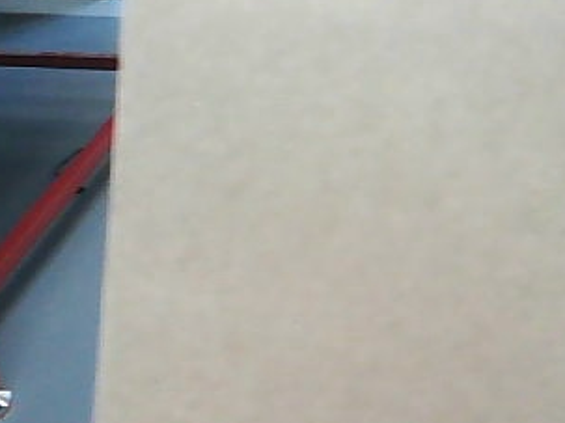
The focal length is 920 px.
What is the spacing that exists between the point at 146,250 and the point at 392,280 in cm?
2.1

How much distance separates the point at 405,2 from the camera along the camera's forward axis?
0.258ft

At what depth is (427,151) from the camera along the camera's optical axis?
7.8 cm

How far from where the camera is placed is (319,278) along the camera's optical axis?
0.077m

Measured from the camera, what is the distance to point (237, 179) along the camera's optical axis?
0.079 m

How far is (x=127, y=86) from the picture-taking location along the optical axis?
8.0 centimetres

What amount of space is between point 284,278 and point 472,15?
0.028 meters

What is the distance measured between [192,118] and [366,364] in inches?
1.01

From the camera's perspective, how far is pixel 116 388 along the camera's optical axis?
3.05 inches

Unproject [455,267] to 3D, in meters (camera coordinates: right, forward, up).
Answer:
(0.015, 0.077, -0.005)

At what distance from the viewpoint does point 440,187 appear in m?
0.077

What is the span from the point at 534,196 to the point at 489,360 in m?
0.014

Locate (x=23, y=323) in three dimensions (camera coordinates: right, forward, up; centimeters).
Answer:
(-53.6, 194.7, -23.4)

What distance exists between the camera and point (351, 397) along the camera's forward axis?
0.250 ft
